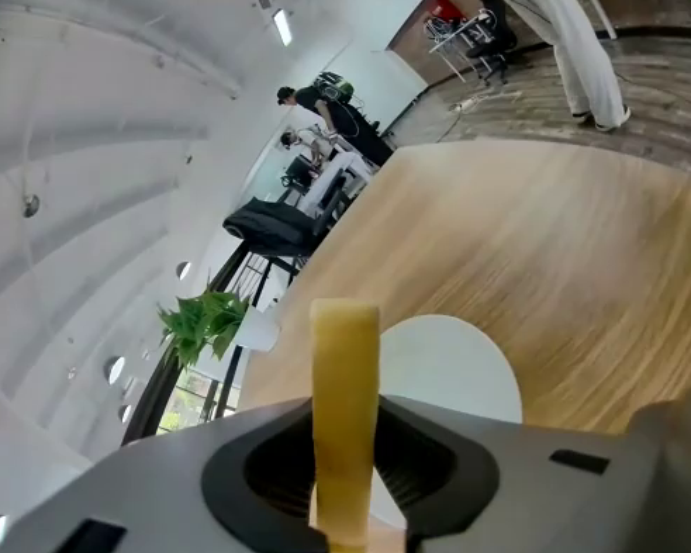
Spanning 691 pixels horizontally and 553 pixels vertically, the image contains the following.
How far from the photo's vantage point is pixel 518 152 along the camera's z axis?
177 mm

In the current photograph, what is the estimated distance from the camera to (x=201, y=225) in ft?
17.579

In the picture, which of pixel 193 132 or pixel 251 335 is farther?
pixel 193 132

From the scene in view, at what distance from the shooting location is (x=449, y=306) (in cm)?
16.8

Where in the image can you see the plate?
(460, 376)

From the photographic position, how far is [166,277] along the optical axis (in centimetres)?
551.1

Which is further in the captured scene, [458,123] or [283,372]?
[458,123]

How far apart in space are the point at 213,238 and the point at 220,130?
9.762ft

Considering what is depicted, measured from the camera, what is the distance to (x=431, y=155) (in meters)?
0.343

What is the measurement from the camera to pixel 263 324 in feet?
1.594

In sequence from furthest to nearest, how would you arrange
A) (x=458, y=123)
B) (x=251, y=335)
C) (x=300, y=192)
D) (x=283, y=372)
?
(x=300, y=192)
(x=458, y=123)
(x=251, y=335)
(x=283, y=372)

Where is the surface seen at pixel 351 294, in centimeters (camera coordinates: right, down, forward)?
(0.8, 2.7, 31.6)

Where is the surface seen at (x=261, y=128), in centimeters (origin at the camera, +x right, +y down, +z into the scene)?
(-199.9, -357.3, 440.8)

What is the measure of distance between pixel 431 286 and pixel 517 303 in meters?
0.084

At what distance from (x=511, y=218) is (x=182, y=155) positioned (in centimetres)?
603.8

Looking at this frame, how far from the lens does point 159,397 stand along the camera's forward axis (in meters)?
0.438

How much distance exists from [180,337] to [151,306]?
6.797 metres

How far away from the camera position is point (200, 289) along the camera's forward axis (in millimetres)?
6096
